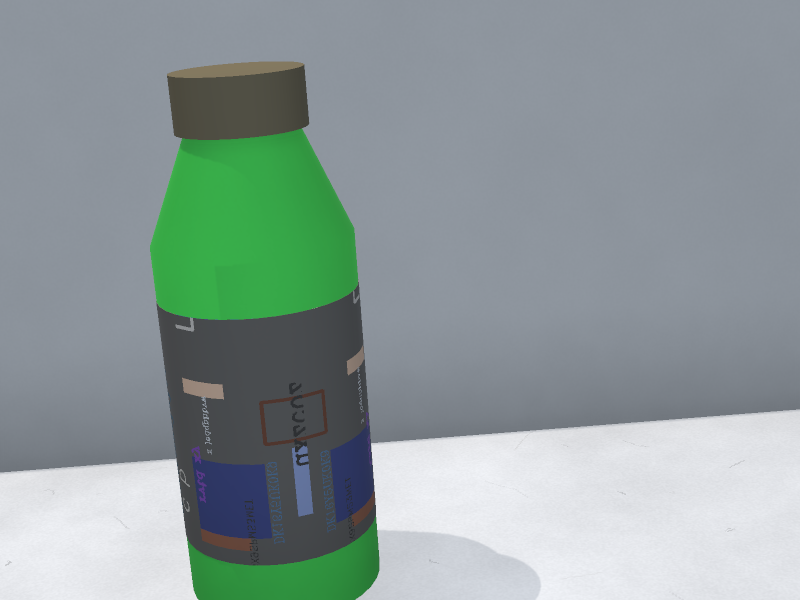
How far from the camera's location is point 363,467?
277mm

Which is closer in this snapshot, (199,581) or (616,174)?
(199,581)

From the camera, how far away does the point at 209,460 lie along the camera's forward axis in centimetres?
26.4

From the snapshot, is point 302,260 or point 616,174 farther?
point 616,174

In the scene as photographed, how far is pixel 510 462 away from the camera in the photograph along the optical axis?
347 millimetres

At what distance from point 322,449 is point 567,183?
135mm

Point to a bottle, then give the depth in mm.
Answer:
(263, 345), 253 mm

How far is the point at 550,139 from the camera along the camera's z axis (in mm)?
354

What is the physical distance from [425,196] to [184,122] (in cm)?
11.9

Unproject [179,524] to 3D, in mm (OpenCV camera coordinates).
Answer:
(-60, 61, 323)

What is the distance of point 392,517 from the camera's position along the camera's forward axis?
0.319 meters

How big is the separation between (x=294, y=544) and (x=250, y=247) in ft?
0.228

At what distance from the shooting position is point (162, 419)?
1.224ft

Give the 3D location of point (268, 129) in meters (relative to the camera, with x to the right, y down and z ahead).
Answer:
(-0.028, -0.036, 0.250)

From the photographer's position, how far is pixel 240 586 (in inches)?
10.68

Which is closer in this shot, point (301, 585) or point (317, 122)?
point (301, 585)

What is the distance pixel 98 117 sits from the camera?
1.132 ft

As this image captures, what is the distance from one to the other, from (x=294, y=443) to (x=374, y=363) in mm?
112
